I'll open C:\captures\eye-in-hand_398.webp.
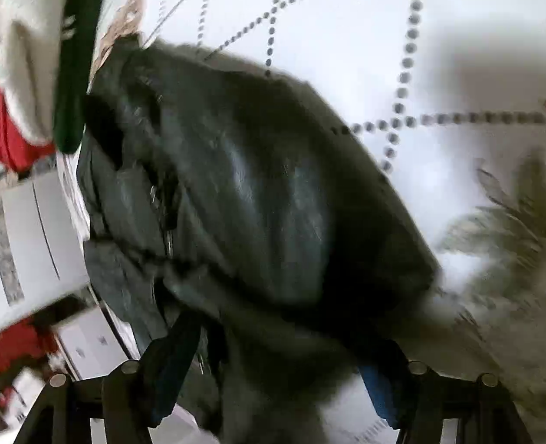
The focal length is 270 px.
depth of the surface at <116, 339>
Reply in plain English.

Relative to the camera, the surface at <116, 339> sits at a depth of 1.62 metres.

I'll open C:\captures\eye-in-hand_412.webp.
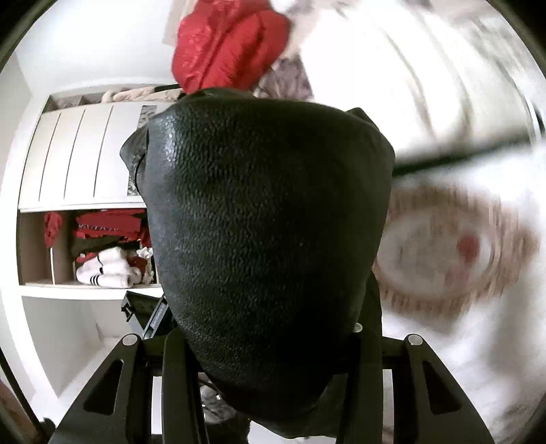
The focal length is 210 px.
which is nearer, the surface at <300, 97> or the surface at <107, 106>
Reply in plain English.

When the surface at <300, 97> and the surface at <107, 106> are compared by distance to the camera, the closer is the surface at <300, 97>.

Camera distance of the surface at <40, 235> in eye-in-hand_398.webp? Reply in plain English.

Looking through the camera, the surface at <40, 235> in eye-in-hand_398.webp is about 1.48 metres away.

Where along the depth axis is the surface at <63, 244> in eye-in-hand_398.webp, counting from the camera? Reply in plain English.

The surface at <63, 244> in eye-in-hand_398.webp is at a depth of 1.58 metres.

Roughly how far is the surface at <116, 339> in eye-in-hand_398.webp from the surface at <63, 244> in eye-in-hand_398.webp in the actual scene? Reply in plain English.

The segment joining the surface at <116, 339> in eye-in-hand_398.webp and the surface at <63, 244> in eye-in-hand_398.webp has a length of 0.83 metres.

